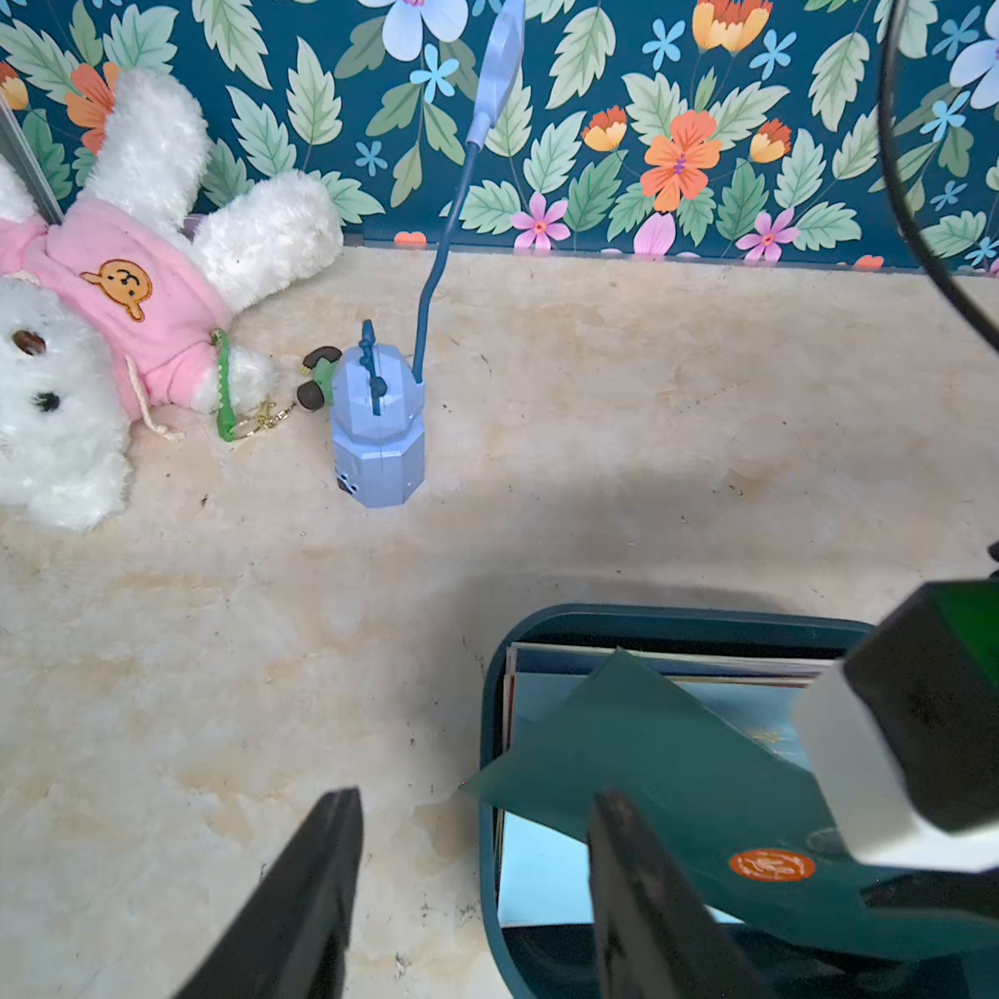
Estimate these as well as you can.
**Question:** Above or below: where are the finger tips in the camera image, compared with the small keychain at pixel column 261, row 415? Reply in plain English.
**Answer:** In the camera image, the finger tips are below the small keychain at pixel column 261, row 415.

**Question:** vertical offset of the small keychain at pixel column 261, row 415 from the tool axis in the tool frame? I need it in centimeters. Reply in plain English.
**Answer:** The up/down move of the end effector in its own frame that lines it up with the small keychain at pixel column 261, row 415 is 4.7 centimeters down.

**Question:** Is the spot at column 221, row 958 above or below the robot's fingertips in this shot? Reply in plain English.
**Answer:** In the shot, the spot at column 221, row 958 is below the robot's fingertips.

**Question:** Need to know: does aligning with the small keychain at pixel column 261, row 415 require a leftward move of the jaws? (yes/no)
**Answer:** yes

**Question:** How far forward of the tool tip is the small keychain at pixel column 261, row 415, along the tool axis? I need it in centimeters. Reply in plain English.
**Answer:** Along where the gripper points, the separation between its tips and the small keychain at pixel column 261, row 415 is 33.6 centimeters.

